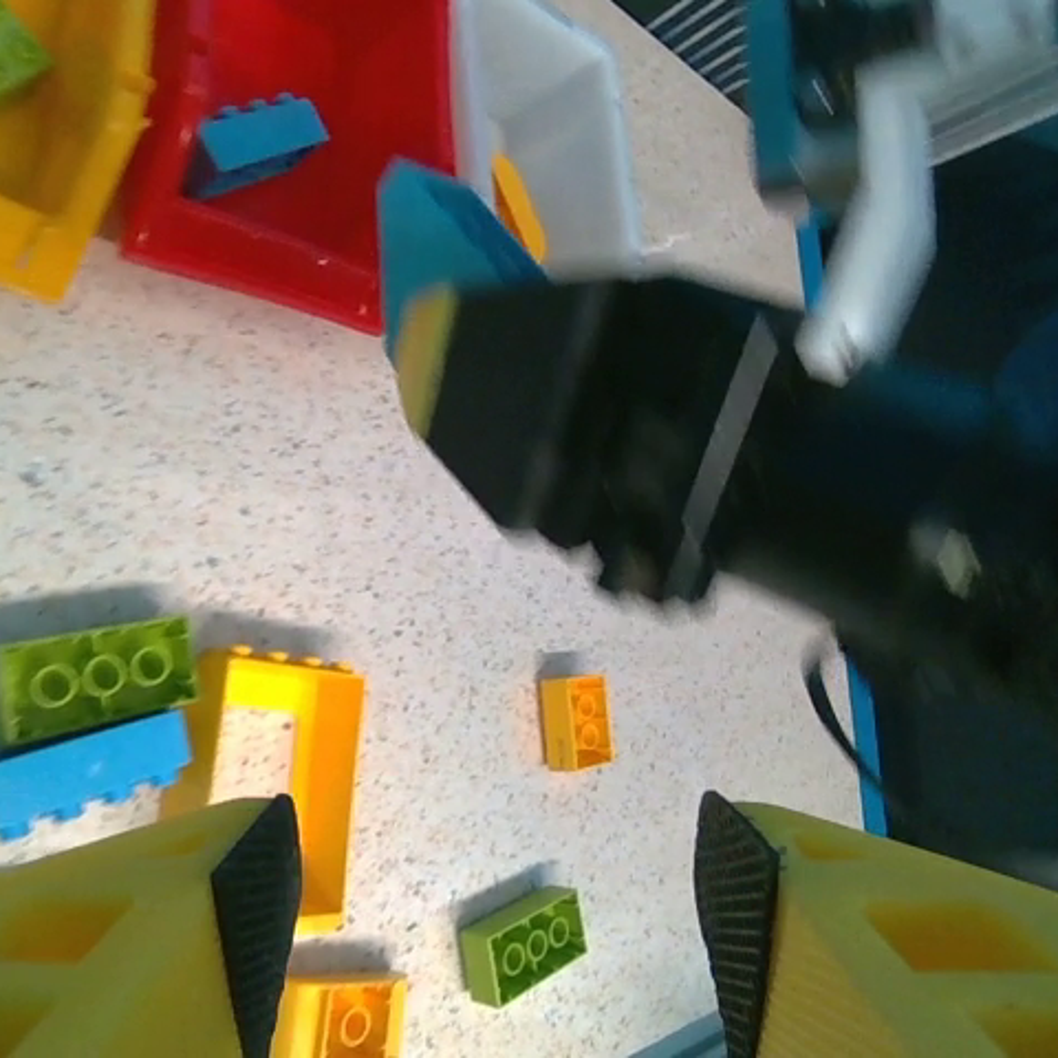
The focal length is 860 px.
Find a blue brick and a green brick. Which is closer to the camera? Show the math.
Blue brick: at (18, 787), depth ~ 25.4 cm
Green brick: at (523, 942), depth ~ 39.9 cm
Depths: 25.4 < 39.9
Closer: blue brick
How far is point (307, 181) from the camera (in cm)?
40.3
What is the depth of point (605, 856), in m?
0.477
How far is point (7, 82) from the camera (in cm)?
29.4
